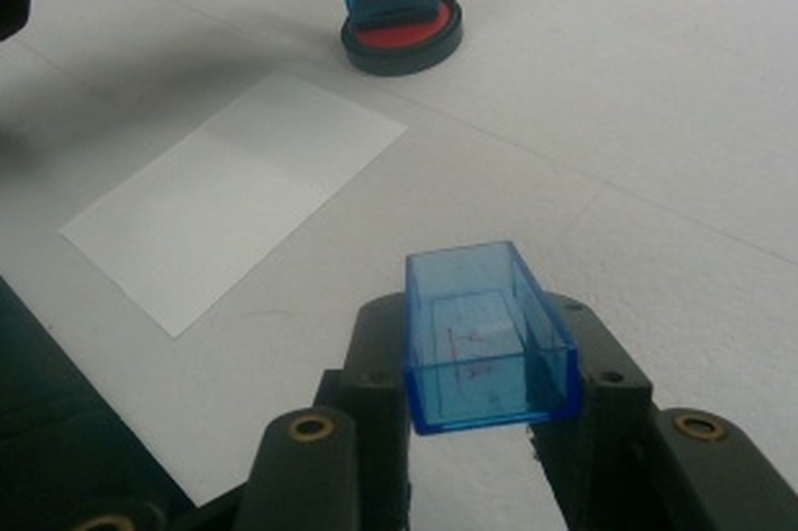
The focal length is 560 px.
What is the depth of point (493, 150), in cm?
26.0
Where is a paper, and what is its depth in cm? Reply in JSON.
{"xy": [191, 221], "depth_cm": 26.6}
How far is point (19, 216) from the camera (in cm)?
28.9
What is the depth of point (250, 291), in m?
0.24
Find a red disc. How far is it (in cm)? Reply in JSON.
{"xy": [396, 37], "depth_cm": 30.2}
